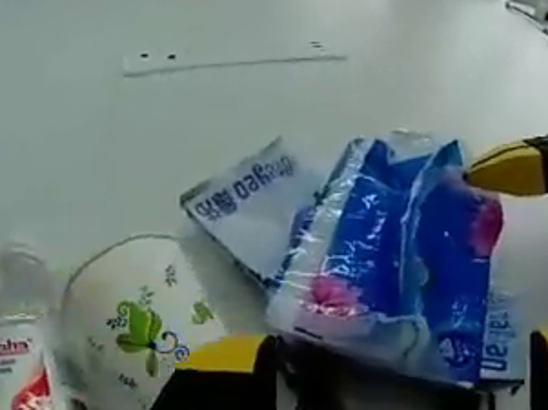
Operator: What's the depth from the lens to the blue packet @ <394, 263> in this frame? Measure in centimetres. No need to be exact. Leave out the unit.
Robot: 17
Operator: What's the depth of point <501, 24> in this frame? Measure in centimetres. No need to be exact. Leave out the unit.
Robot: 88
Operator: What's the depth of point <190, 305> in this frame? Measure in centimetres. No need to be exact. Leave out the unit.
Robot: 16
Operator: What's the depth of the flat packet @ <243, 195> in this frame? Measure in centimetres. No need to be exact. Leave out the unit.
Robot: 25
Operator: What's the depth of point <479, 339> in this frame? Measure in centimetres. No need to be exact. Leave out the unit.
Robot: 16
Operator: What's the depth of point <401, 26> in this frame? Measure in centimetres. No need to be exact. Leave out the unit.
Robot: 62
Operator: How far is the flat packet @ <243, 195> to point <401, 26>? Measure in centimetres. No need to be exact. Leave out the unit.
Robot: 55
